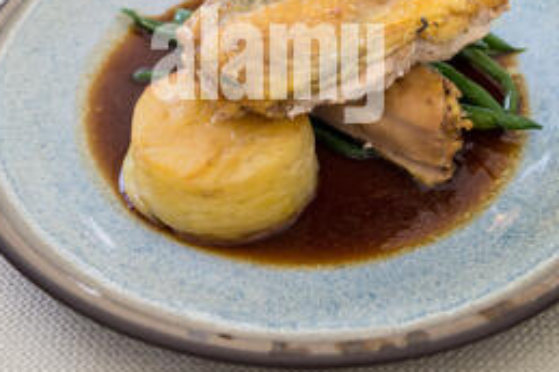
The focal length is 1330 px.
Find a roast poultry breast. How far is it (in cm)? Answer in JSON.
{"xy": [324, 27], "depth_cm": 50.5}
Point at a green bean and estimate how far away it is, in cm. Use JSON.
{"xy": [497, 120], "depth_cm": 53.7}
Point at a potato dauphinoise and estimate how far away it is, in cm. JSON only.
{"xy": [216, 169], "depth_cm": 49.7}
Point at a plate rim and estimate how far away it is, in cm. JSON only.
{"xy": [318, 344], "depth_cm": 43.9}
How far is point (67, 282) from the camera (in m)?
0.46
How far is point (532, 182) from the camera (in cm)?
51.4
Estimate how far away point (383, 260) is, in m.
0.49
